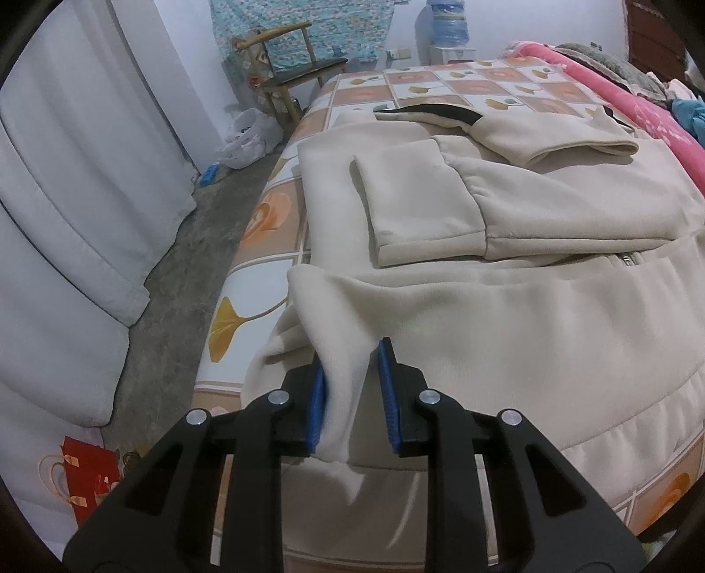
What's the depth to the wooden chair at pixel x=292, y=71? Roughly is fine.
Around 118 cm

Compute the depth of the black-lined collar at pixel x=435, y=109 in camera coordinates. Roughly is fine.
Around 20 cm

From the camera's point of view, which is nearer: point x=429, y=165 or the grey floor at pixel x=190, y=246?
Point x=429, y=165

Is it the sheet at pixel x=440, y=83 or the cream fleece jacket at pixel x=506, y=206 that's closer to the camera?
The cream fleece jacket

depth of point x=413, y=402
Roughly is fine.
Around 8 cm

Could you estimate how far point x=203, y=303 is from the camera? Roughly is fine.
Around 87 cm

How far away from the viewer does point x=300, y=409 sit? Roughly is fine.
Around 8 cm

